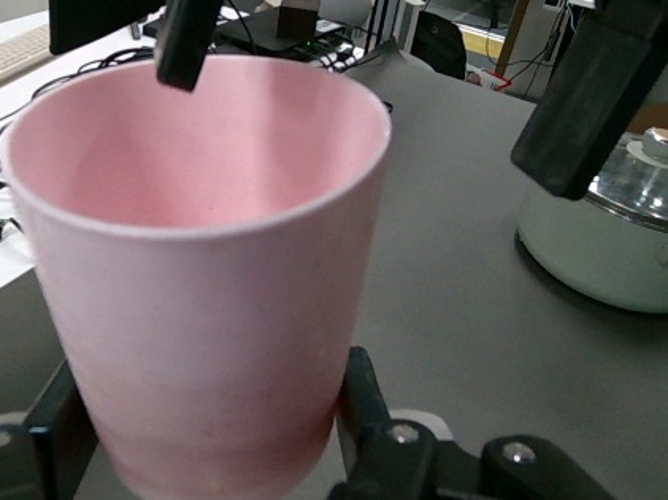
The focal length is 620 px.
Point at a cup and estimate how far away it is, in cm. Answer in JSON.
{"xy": [207, 261], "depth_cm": 8.4}
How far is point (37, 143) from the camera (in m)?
0.118
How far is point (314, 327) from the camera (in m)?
0.102
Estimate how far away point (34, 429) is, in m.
0.121
